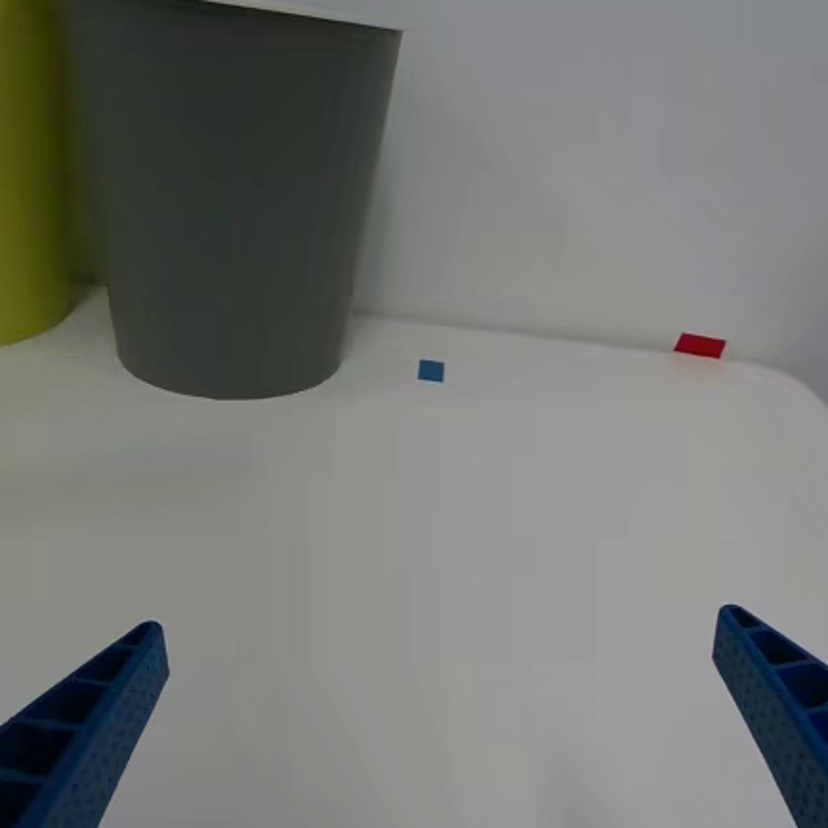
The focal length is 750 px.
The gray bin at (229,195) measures 17.1 centimetres across.
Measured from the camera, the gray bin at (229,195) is 42.0 centimetres away.
